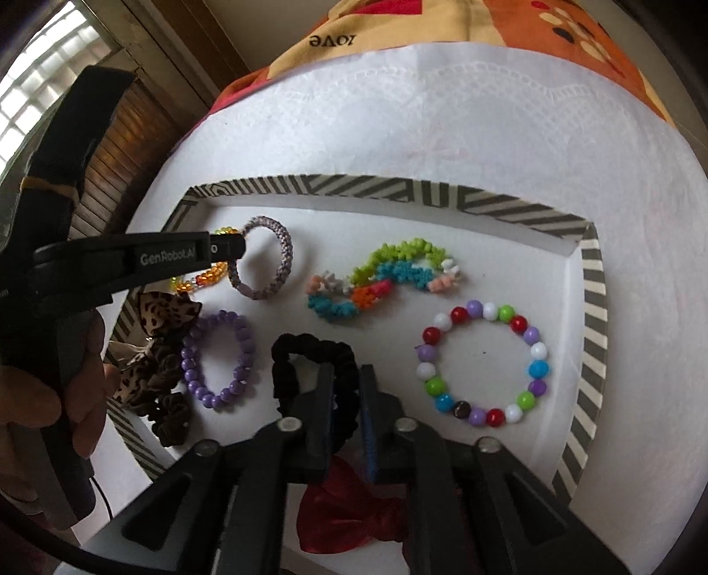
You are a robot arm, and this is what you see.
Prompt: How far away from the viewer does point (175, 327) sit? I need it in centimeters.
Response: 17.6 centimeters.

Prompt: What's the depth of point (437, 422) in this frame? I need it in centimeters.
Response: 11.8 centimeters.

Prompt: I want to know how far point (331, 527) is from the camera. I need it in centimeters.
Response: 9.8 centimeters.

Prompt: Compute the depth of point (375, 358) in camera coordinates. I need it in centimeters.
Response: 14.1 centimeters.

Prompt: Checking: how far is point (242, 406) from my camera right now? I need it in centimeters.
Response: 15.4 centimeters.

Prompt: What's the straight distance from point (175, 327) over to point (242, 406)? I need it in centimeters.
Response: 8.1 centimeters.

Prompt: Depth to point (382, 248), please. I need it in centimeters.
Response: 15.7 centimeters.

